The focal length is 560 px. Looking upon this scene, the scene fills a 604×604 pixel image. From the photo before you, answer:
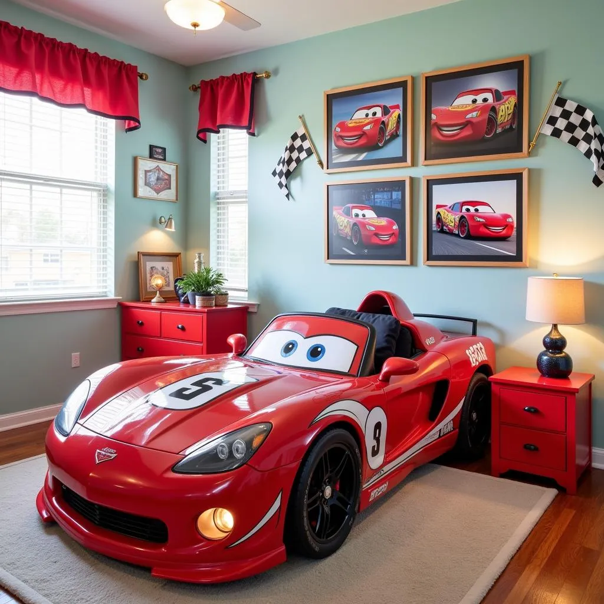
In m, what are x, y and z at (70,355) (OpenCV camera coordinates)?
(-1.74, 0.40, 4.23)

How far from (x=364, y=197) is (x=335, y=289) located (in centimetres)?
72

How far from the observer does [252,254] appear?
4730mm

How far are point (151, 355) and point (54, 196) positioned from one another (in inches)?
54.7

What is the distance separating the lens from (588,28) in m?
3.25

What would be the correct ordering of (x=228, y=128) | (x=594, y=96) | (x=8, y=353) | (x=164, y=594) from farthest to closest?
(x=228, y=128), (x=8, y=353), (x=594, y=96), (x=164, y=594)

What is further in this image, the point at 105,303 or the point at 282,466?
the point at 105,303

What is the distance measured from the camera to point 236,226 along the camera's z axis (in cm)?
494

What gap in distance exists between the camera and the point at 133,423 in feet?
6.79

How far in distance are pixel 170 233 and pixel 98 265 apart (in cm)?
73

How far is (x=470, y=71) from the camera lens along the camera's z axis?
11.8ft

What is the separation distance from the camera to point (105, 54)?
4.35m

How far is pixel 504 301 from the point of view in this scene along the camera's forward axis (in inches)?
140

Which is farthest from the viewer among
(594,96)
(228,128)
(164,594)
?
(228,128)

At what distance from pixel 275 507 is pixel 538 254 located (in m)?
2.41

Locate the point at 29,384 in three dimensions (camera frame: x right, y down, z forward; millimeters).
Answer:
(-1926, 582, 3969)

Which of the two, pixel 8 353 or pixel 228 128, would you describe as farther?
pixel 228 128

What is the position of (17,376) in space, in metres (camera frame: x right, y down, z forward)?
(-1.97, 0.51, 3.90)

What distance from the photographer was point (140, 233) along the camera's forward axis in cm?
470

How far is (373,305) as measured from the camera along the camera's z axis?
3.32 m

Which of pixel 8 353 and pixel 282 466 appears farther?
pixel 8 353

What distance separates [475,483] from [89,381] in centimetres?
197

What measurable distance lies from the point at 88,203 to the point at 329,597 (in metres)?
3.55
